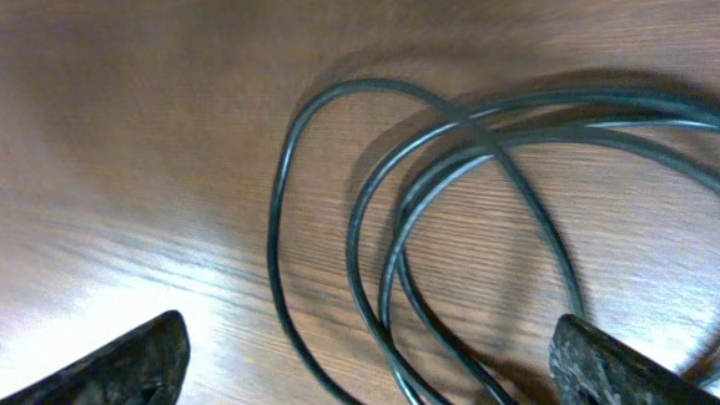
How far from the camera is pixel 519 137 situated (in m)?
0.154

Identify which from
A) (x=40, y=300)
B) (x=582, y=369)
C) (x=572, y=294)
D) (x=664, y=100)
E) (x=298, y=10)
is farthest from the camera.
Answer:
(x=40, y=300)

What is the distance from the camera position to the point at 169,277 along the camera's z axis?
26.4 centimetres

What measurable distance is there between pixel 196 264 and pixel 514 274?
0.604 feet

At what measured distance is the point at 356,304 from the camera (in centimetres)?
20.3

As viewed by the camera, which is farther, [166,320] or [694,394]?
[166,320]

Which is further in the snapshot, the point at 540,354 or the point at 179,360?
the point at 540,354

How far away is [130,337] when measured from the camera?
3.13 inches

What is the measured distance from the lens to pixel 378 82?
175 mm

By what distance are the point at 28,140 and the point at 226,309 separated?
0.200 meters

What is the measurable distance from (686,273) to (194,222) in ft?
0.785

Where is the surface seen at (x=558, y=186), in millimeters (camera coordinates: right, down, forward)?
(77, -6, 155)

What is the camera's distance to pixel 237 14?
19.8 cm

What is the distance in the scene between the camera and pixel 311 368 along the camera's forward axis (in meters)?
0.225

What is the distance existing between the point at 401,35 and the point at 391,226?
84 mm

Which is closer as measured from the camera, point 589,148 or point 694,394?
point 694,394

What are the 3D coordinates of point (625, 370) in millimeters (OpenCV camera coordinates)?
(45, 29, 68)

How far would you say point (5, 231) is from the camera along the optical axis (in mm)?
338

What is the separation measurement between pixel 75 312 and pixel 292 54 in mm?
280

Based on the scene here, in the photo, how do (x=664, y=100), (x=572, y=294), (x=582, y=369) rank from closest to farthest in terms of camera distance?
(x=582, y=369) < (x=664, y=100) < (x=572, y=294)

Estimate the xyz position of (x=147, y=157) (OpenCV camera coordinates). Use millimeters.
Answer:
(-128, -27, 247)

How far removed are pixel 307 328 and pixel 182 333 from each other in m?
0.135

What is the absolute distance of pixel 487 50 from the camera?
0.154m
